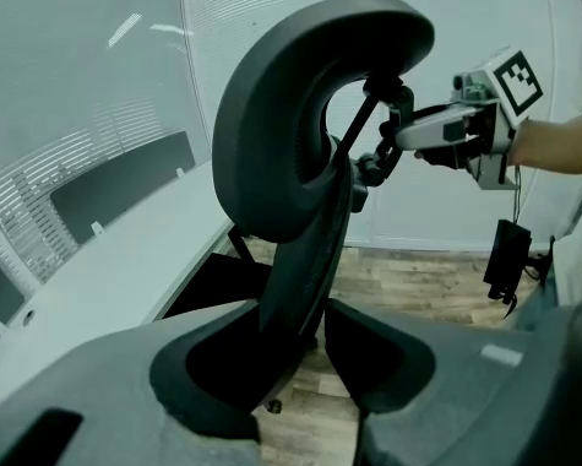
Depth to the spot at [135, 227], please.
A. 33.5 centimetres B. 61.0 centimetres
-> B
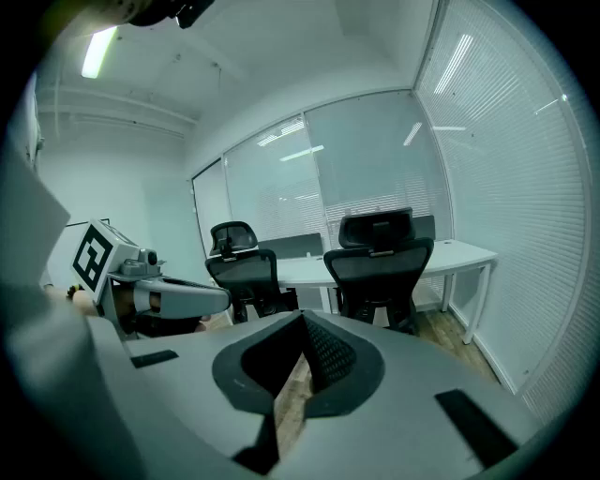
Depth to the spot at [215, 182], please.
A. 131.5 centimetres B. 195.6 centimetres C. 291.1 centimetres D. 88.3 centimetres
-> B
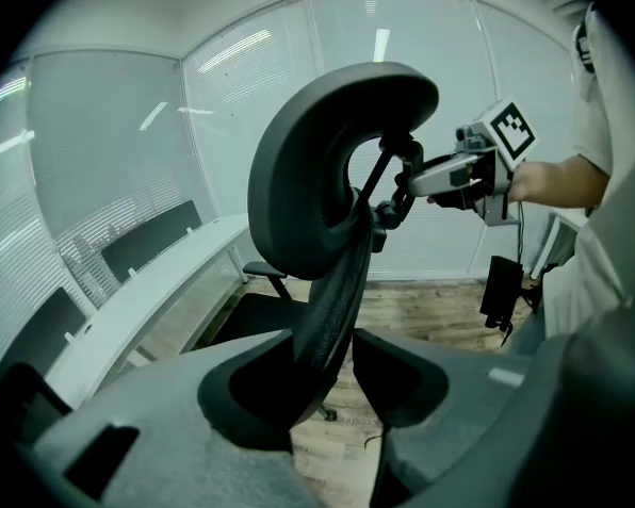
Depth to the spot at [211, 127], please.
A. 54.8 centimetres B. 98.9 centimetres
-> B
